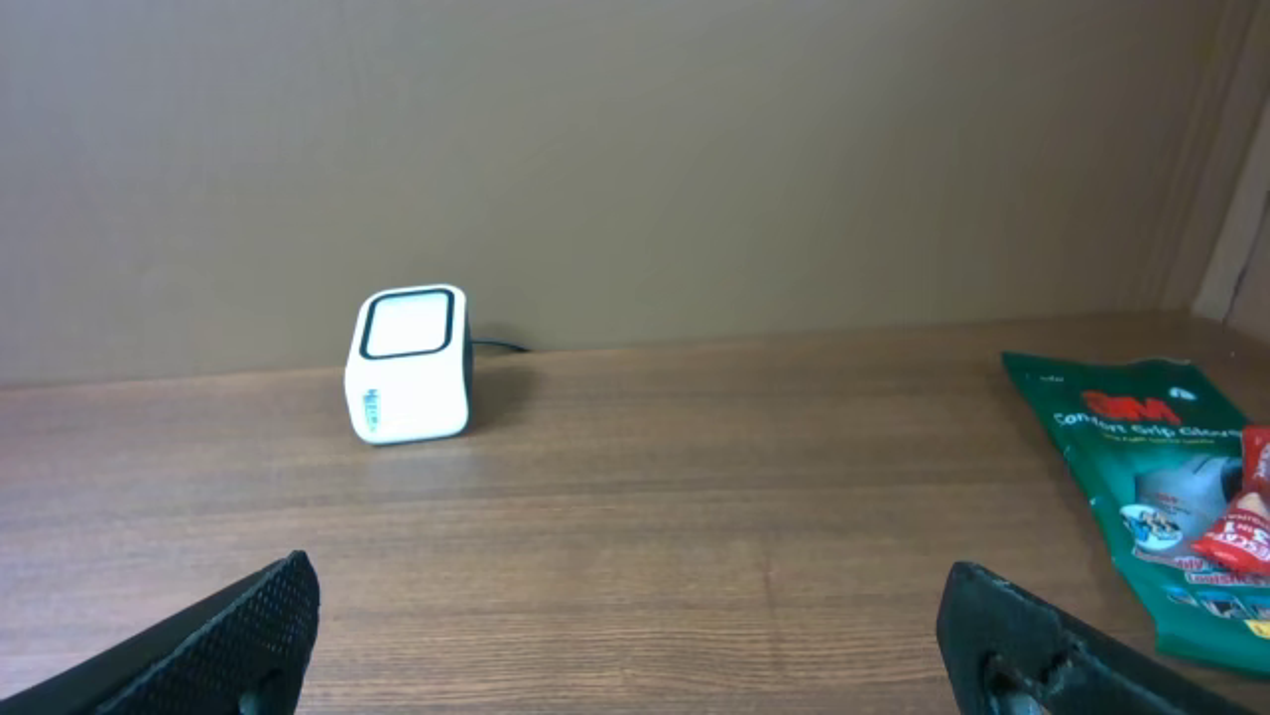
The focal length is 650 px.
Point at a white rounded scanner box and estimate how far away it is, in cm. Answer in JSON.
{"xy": [407, 370], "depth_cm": 48.9}
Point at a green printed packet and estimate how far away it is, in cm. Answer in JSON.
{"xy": [1140, 420], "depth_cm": 44.1}
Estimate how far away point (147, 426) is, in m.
0.564
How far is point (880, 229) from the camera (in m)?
0.600
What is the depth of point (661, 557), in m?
0.373
